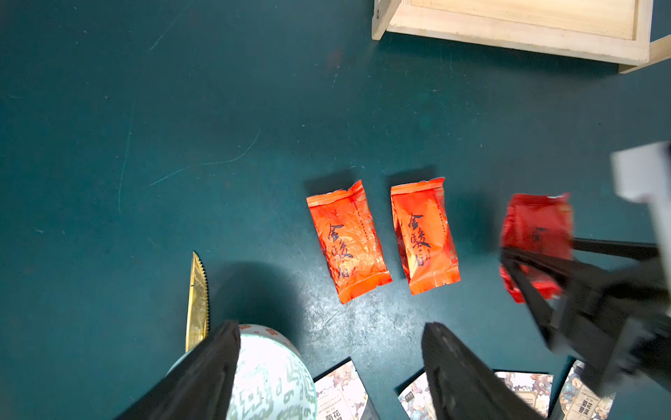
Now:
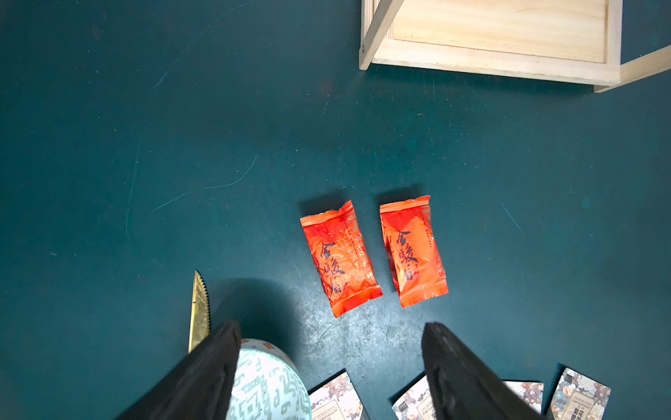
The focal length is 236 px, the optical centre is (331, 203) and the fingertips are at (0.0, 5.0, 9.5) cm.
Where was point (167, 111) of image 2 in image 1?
[163, 78]
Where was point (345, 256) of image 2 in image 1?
[354, 238]
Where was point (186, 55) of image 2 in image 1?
[183, 16]
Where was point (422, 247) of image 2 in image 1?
[435, 232]
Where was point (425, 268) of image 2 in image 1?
[437, 254]
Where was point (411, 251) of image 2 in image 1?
[424, 236]
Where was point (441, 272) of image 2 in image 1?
[453, 258]
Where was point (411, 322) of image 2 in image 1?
[420, 311]
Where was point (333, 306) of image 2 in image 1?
[340, 292]
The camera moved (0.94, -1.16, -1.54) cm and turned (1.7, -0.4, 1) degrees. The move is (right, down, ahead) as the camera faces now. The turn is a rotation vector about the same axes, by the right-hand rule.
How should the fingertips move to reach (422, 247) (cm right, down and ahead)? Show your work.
Match in image 1: (435, 232)
Lens distortion: small
With the camera's turn undone = (435, 232) rotated by (-1.7, 0.4, -1) degrees = (438, 237)
Parallax in x = 438 - 422 = 16 px
Pixels from centre = 438 - 331 = 107 px
Depth = (focal length * move right - pixels from centre * move ahead) / parallax = (236 * 0.94 - 107 * (-1.54)) / 16 = (221.84 - (-164.78)) / 16 = 386.62 / 16 = 24.2 cm
Right of the camera: about 9.4 cm
Down from the camera: about 4.3 cm
From the fingertips = (right, down, depth) - fingertips = (9.4, 4.3, 24.2) - (0.0, 5.0, 9.5) = (9.4, -0.7, 14.7) cm
Would the fingertips close on that exact spot? no
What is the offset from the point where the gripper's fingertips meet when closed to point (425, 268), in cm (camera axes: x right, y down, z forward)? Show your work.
Match in image 1: (437, 254)
Lens distortion: small
With the camera's turn undone = (437, 254) rotated by (-1.7, 0.4, -1) degrees = (441, 260)
Parallax in x = 441 - 425 = 16 px
Pixels from centre = 441 - 331 = 110 px
Depth = (focal length * move right - pixels from centre * move ahead) / parallax = (236 * 0.94 - 110 * (-1.54)) / 16 = (221.84 - (-169.4)) / 16 = 391.24 / 16 = 24.5 cm
Right of the camera: about 9.8 cm
Down from the camera: about 6.3 cm
From the fingertips = (right, down, depth) - fingertips = (9.8, 6.3, 24.5) - (0.0, 5.0, 9.5) = (9.8, 1.3, 15.0) cm
Would the fingertips close on that exact spot? no
